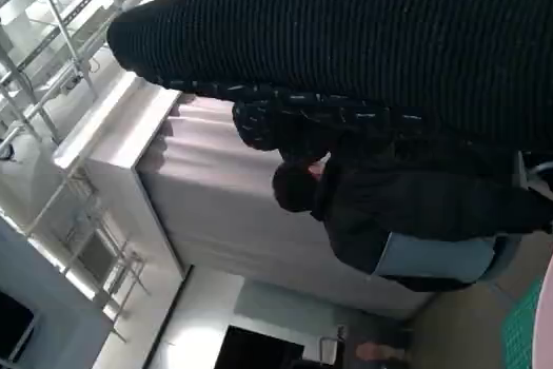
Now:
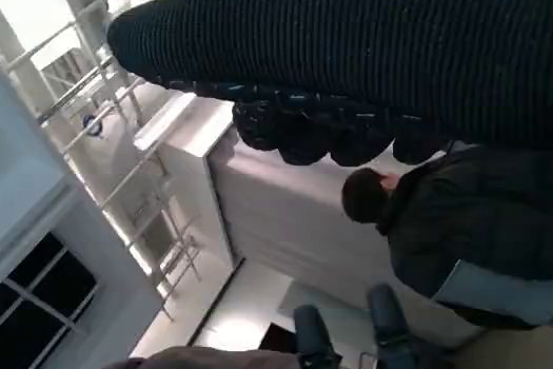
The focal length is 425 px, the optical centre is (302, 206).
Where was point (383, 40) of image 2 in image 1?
on the gripper
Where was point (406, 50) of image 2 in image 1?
on the gripper
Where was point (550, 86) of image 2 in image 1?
on the gripper
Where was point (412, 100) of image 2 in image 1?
on the gripper
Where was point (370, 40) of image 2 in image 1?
on the gripper
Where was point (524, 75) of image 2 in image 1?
on the gripper
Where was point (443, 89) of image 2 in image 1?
on the gripper
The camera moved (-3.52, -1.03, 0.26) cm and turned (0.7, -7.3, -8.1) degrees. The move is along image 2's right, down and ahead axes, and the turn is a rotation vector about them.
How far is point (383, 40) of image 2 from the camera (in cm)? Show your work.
In image 1: it moves with the camera, so can't triangulate
Depth by eye ≈ 6.1 cm
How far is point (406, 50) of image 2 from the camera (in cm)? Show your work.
In image 1: it moves with the camera, so can't triangulate
Depth by eye ≈ 6.0 cm
